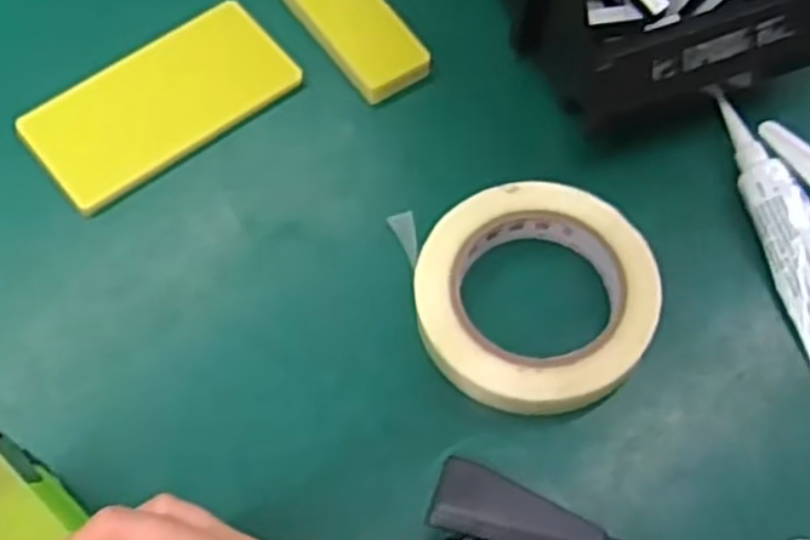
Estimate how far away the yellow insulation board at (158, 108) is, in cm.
48.5
